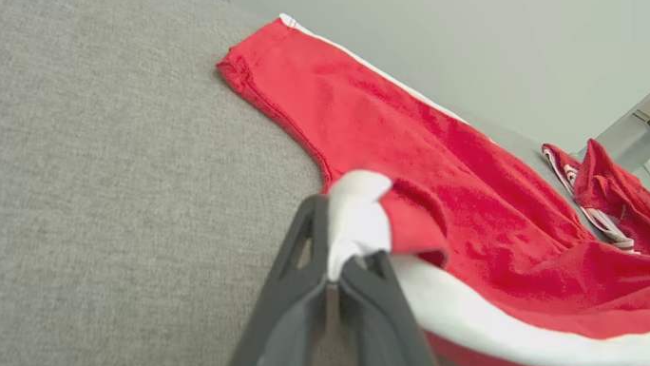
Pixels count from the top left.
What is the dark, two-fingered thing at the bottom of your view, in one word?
Gripper

Give me the range from the camera to point (276, 226). Give it in inches.
8.9

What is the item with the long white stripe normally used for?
Wearing as clothing

How far back from the lens is point (41, 19)? Give it in inches.
9.2

How far does the camera sit from point (33, 34)? Give it in inches.
8.8

Is the spot located at (470, 202) or is point (511, 86) the farther one from the camera?
point (511, 86)

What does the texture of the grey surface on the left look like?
It looks like woven fabric with fine, mottled flecks of lighter and darker grey.

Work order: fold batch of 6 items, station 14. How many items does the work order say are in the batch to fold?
The work order says there are 6 items in the batch.

